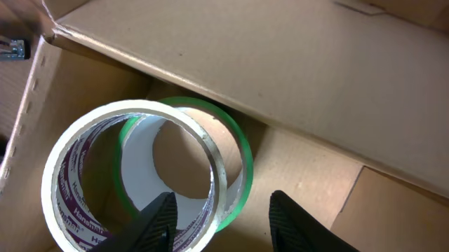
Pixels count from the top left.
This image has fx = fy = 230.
What lateral and vertical jog brings the TCP onto the line toward the white roll at (60, 174)?
Just 3.0 inches left and 0.2 inches up.
How far back from the lens is the white roll at (60, 174)?
Close to 4.2 inches.
